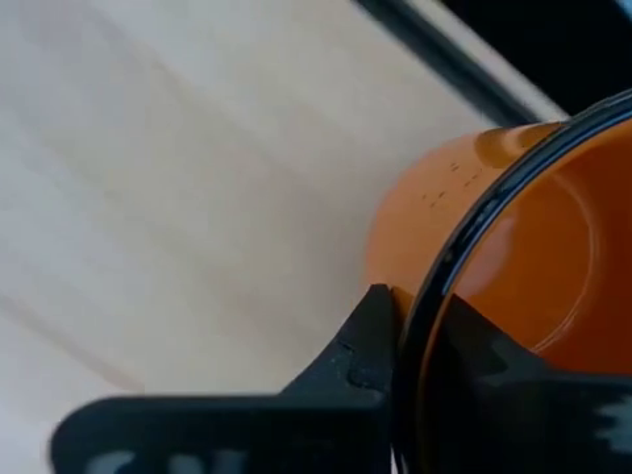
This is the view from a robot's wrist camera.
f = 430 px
Depth reading at point (302,166) (millimeters)? Leave out the unit.
Answer:
192
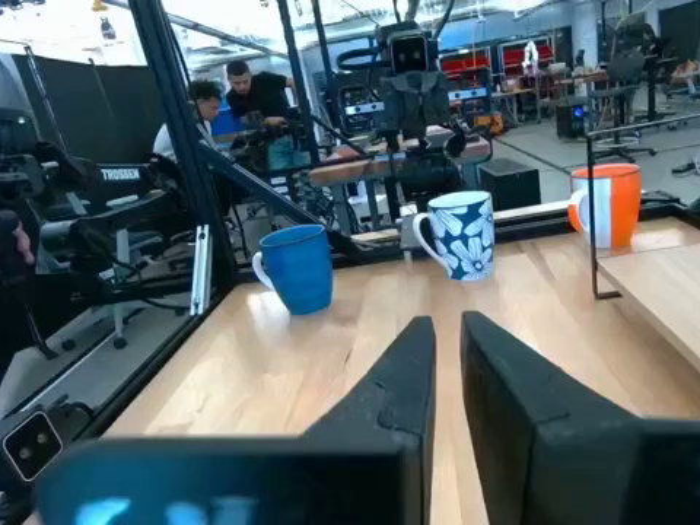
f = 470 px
Depth reading at point (684,171) (millimeters)? Leave out the unit.
Answer:
3510
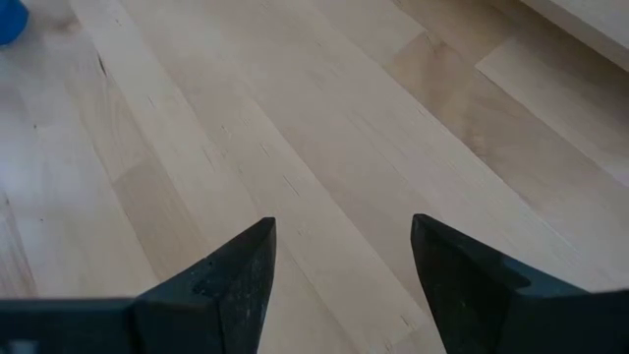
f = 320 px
Depth reading at point (244,281) (millimeters)? Leave out the unit.
Answer:
68
